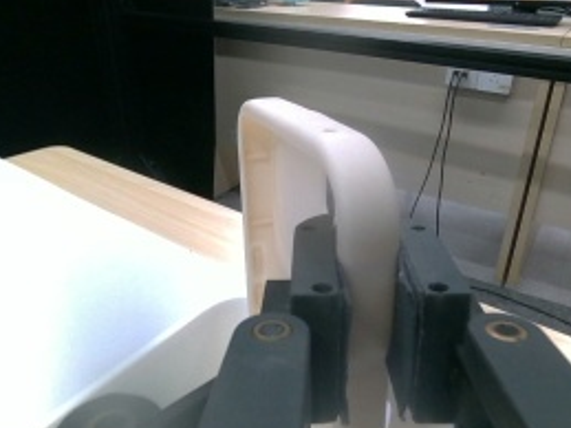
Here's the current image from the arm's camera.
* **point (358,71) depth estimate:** 142 cm
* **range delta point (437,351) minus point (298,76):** -148 cm
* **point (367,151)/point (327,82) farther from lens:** Point (327,82)
